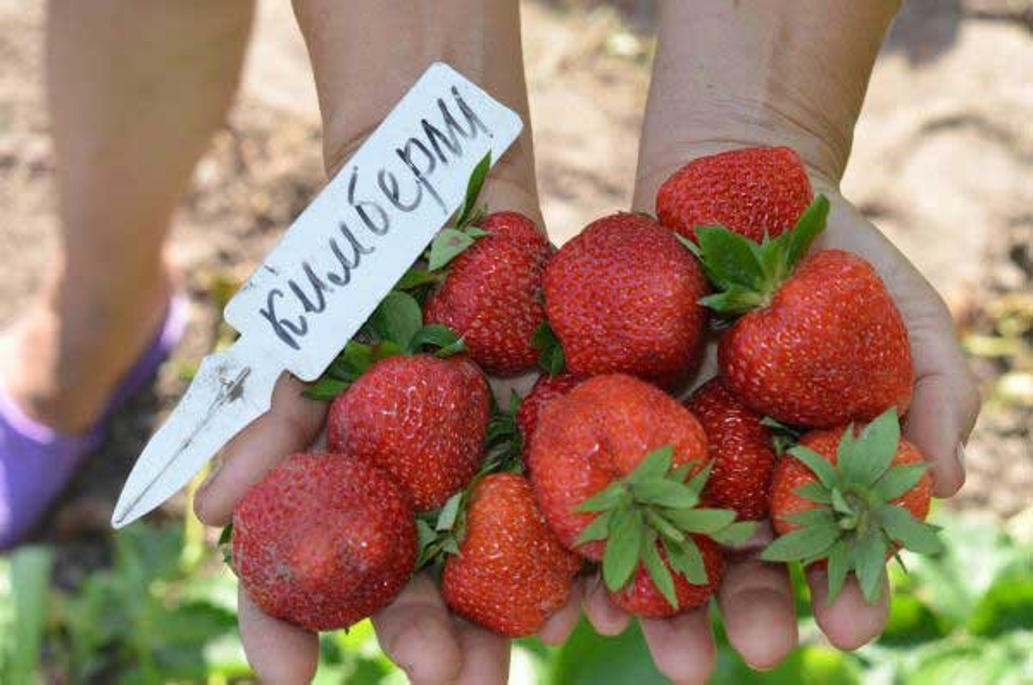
<question>Given the ripe strawberry seen at [628, 483] and the white plastic plant label seen at [330, 271], return the one closer to the camera.</question>
<answer>Looks like the ripe strawberry.</answer>
<question>How far is it from the white plastic plant label seen at [330, 271] over to the strawberry green calyx seen at [856, 509]?</question>
<answer>About 15.0 cm, straight-line.</answer>
<question>the depth at the spot at [588, 477]?</question>
<answer>45.9 cm from the camera.</answer>
<question>Find which of the spot at [380, 556] and the spot at [445, 138] lies farther from the camera.</question>
<answer>Looks like the spot at [445, 138].</answer>
<question>Say the depth of the pile of strawberries seen at [604, 413].</question>
<answer>About 46.4 cm from the camera.</answer>
<question>Find the distance between the pile of strawberries seen at [604, 413] and the ripe strawberry seen at [628, 483].</question>
<answer>~2.0 cm</answer>
<question>The strawberry green calyx seen at [856, 509] is how far from the camera?</question>
<answer>Approximately 45.9 cm.</answer>
